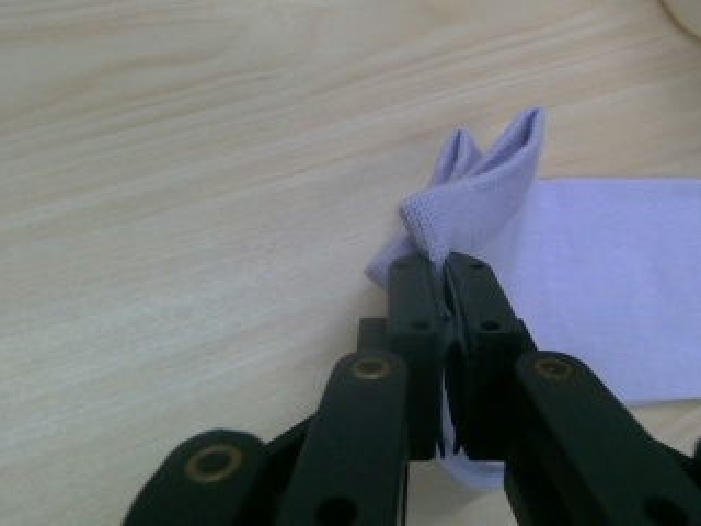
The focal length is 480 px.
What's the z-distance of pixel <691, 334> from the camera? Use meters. about 0.165 meters
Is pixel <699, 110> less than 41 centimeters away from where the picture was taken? yes
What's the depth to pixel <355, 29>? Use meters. about 0.182 meters
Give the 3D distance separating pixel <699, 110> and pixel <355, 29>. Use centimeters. about 16.3 centimeters
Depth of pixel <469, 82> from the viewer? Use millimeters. about 185 millimeters
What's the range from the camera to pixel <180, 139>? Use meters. about 0.157 meters
